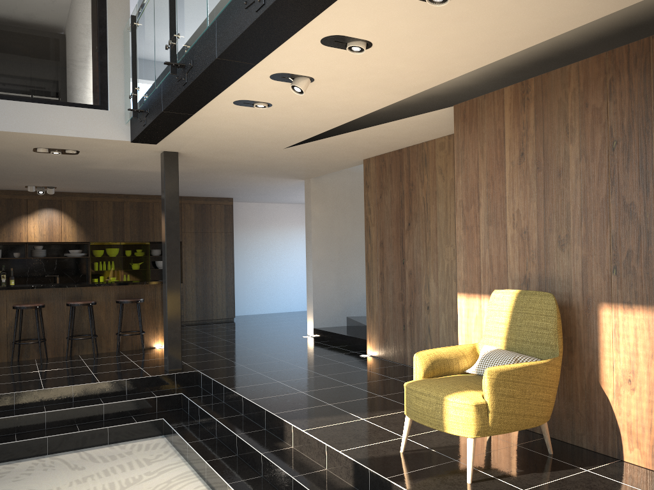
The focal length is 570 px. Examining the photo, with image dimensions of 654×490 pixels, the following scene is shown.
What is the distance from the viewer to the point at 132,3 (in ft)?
31.9

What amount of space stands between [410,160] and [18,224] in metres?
7.59

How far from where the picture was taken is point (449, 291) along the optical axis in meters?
6.32

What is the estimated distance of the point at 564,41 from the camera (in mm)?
4418

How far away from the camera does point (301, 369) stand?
6903 mm

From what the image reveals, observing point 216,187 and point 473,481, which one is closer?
point 473,481

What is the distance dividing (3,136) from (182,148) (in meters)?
1.87

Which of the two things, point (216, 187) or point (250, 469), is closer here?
point (250, 469)

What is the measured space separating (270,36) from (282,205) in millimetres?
10699

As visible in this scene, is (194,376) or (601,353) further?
(194,376)

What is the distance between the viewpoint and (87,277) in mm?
11721

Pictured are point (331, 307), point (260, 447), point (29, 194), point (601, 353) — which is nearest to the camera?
point (601, 353)

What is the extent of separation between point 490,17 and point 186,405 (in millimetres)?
5064

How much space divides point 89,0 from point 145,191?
14.9m

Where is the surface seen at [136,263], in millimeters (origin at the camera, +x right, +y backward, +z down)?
(-3982, -11830, 218)

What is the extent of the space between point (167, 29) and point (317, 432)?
344 centimetres

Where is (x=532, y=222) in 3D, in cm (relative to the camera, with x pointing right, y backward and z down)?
(156, -429, -23)

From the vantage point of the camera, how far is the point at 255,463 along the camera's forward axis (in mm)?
4601

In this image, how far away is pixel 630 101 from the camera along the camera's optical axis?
361cm

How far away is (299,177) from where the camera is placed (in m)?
9.39

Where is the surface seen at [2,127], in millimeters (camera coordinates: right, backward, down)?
(-3264, -5691, -1256)

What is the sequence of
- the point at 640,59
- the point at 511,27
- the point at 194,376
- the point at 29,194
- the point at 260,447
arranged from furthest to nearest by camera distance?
the point at 29,194
the point at 194,376
the point at 260,447
the point at 640,59
the point at 511,27

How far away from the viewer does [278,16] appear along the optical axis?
10.1ft
